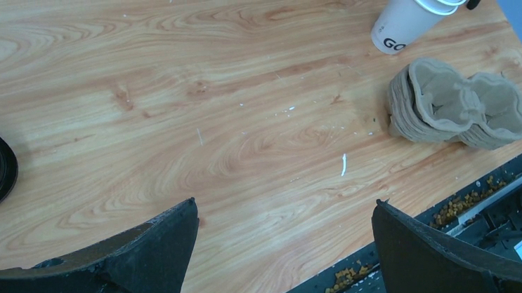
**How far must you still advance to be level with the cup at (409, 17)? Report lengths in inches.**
14.3 inches

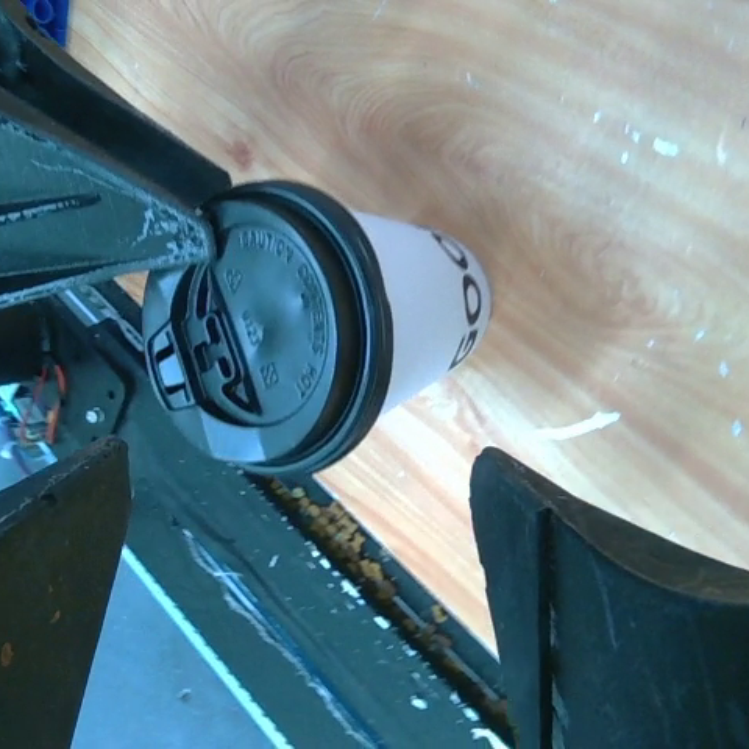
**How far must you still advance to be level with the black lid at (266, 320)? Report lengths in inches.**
2.1 inches

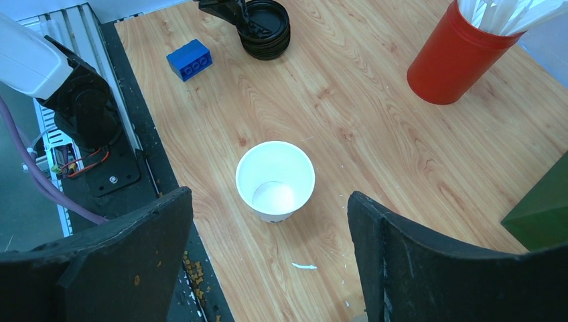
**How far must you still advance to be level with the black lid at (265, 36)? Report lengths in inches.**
15.4 inches

